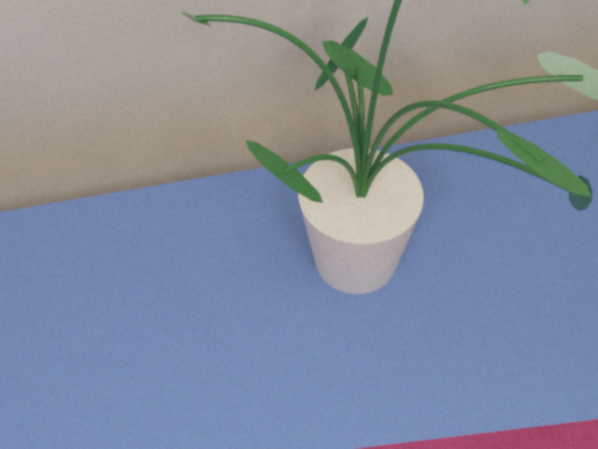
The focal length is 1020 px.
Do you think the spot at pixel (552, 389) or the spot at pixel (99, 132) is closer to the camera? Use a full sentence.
Of the spot at pixel (552, 389) and the spot at pixel (99, 132), the shallower in depth is the spot at pixel (552, 389).
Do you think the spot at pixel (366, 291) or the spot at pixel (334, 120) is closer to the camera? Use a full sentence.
Of the spot at pixel (366, 291) and the spot at pixel (334, 120), the shallower in depth is the spot at pixel (366, 291).
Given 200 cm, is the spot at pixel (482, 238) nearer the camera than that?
Yes
